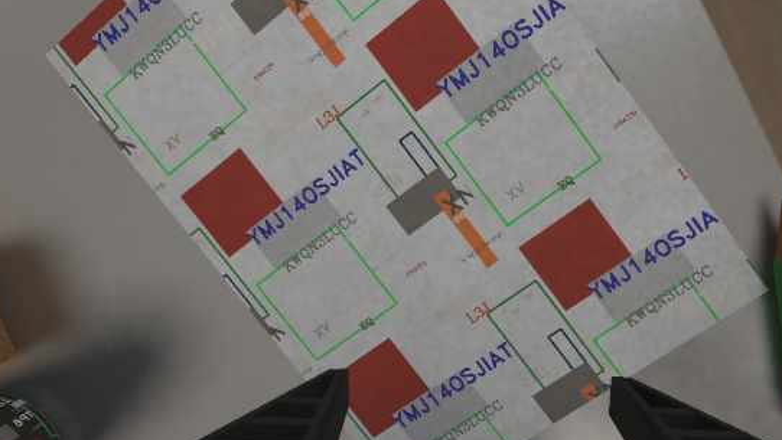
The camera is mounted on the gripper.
the sheet of paper at pixel (403, 152) offset from the fingertips along pointing direction = 12.1cm
pixel (611, 309) offset from the fingertips along pointing direction = 11.6cm
pixel (577, 103) offset from the fingertips along pointing direction = 11.7cm
the sheet of paper at pixel (403, 152) lateral side relative to the gripper = left
pixel (611, 309) horizontal offset from tool tip = right by 7.5cm
jaw alignment to pixel (577, 103) = right by 5.5cm; up by 6.5cm
